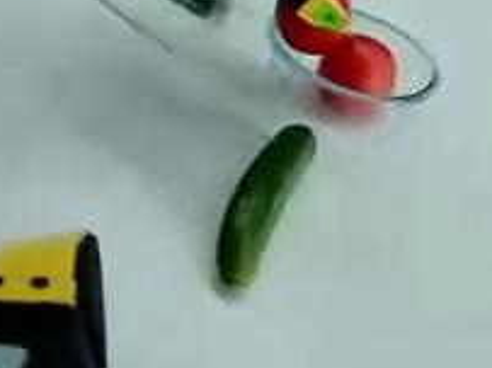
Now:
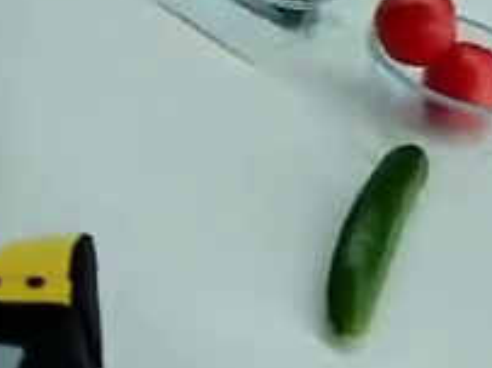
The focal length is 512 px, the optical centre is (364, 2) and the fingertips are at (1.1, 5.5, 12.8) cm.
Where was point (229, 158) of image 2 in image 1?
[137, 131]
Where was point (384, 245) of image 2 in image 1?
[268, 211]
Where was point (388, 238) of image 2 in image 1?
[273, 205]
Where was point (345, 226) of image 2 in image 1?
[235, 193]
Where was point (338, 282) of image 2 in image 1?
[226, 240]
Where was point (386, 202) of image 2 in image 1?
[274, 174]
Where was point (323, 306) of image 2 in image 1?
[213, 261]
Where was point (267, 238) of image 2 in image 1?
[167, 202]
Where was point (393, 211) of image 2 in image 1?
[280, 182]
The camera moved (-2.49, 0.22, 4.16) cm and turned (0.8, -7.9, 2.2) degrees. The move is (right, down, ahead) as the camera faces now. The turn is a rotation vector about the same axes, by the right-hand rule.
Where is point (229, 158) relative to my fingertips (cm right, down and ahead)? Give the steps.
In image 1: (137, 131)
Lens distortion: too large to triangulate
Depth ≈ 33.2 cm
Right of the camera ≈ -9.3 cm
Down from the camera ≈ 10.8 cm
Offset = (right, down, depth) − fingertips = (-9.3, 10.8, 33.2) − (1.1, 5.5, 12.8) = (-10.4, 5.3, 20.4) cm
Would closing now pinch that exact spot? no
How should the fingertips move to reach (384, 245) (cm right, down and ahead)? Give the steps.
In image 1: (268, 211)
Lens distortion: too large to triangulate
Depth ≈ 26.4 cm
Right of the camera ≈ 1.1 cm
Down from the camera ≈ 13.7 cm
Offset = (right, down, depth) − fingertips = (1.1, 13.7, 26.4) − (1.1, 5.5, 12.8) = (0.0, 8.2, 13.6) cm
Would closing now pinch that exact spot? no
